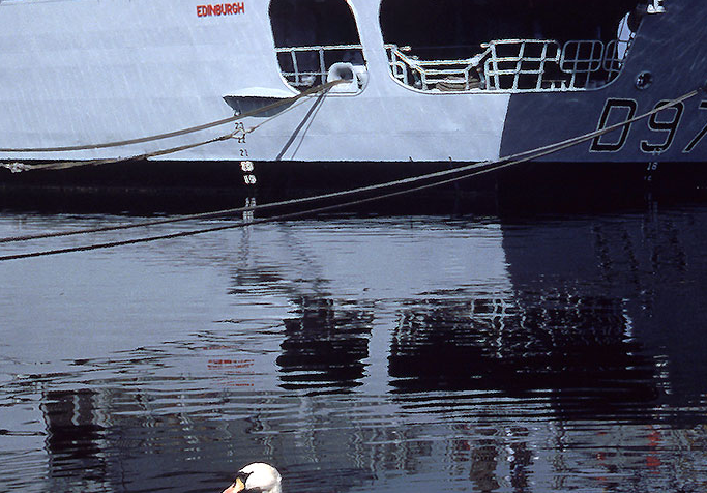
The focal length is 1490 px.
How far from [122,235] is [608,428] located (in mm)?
19532

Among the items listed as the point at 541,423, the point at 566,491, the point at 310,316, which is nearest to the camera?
the point at 566,491

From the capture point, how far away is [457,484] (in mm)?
9717

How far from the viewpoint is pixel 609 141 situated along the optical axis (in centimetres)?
3423

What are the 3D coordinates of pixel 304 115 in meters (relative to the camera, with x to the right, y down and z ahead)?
(-1.15, -3.11, 35.38)

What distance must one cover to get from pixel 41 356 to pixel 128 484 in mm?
5749

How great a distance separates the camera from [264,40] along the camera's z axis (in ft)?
116

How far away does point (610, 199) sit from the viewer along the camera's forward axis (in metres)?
35.6

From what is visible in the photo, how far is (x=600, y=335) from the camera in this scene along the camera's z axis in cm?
1643

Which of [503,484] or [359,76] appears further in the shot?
[359,76]

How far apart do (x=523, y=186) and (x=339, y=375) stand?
2081 centimetres

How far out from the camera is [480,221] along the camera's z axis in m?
32.1

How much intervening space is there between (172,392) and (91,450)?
223cm

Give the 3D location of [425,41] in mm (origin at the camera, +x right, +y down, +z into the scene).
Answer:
(1797, -5077, 36772)

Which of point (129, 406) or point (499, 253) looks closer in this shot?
point (129, 406)

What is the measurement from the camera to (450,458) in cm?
1049

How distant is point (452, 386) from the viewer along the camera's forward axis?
13424 mm

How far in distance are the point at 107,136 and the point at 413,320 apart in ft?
75.9

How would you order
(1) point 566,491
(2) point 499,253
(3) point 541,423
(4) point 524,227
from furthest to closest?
(4) point 524,227 > (2) point 499,253 > (3) point 541,423 > (1) point 566,491

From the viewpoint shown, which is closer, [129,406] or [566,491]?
[566,491]

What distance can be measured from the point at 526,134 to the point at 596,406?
21048mm

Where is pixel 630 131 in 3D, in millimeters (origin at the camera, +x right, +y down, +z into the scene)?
(6496, -2705, 34431)

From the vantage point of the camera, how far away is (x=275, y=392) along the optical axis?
13.3 metres
